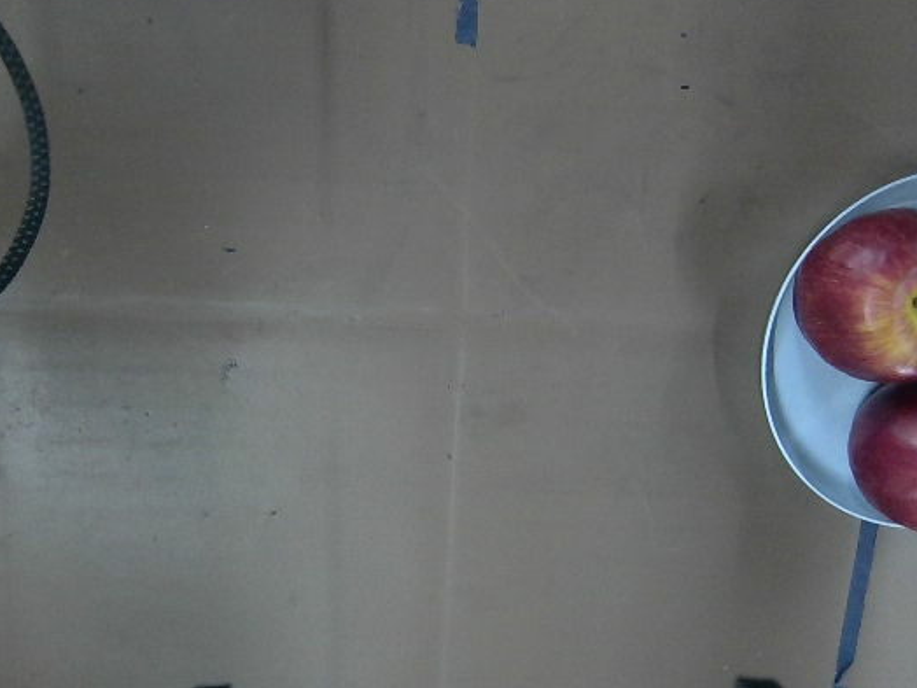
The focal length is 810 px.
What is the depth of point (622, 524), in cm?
44.7
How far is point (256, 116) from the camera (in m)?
0.40
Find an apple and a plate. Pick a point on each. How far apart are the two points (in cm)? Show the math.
Apple: at (882, 301), depth ≈ 35.2 cm
Plate: at (812, 400), depth ≈ 42.7 cm
Difference across the image ≈ 4.2 cm
Depth difference = 42.7 - 35.2 = 7.5 cm
Distance = √(difference across the image² + depth difference²) = √(4.2² + 7.5²) = 8.6 cm
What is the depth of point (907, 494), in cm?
38.6
